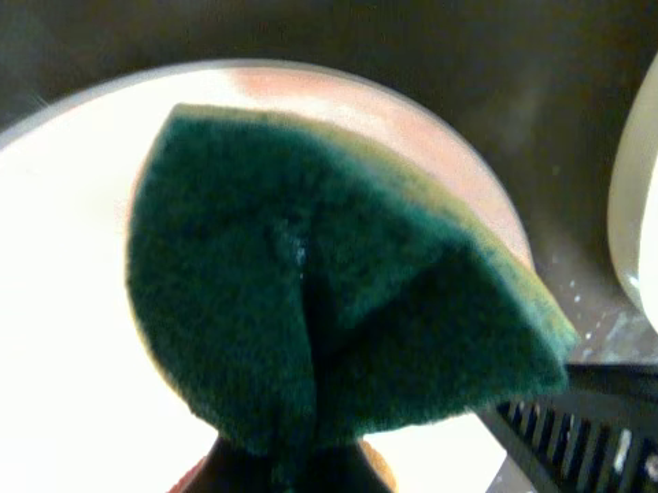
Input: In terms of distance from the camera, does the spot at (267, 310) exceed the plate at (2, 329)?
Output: No
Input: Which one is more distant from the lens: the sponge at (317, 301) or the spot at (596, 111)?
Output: The spot at (596, 111)
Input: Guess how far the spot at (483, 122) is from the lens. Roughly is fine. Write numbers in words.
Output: One hundred forty-eight millimetres
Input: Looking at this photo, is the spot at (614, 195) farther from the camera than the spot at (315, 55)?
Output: Yes
